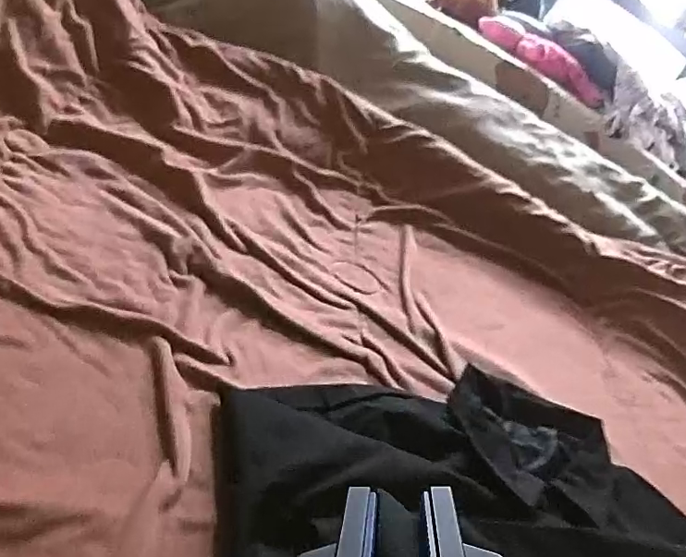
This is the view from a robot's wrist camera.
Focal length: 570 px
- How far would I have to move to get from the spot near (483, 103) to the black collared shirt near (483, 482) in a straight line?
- Straight-line distance, the spot near (483, 103) to the black collared shirt near (483, 482): 893 millimetres.
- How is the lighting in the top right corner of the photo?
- Very bright and washed out
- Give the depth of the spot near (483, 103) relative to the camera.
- The spot near (483, 103) appears at a camera distance of 1111 millimetres.
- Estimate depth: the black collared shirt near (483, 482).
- The camera sees the black collared shirt near (483, 482) at a depth of 409 millimetres.
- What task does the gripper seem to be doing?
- It seems to be folding or handling a piece of clothing on a bed.
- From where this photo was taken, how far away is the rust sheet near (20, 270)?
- Looking through the camera, the rust sheet near (20, 270) is about 391 millimetres away.
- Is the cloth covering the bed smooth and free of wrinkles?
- No, it's wrinkled
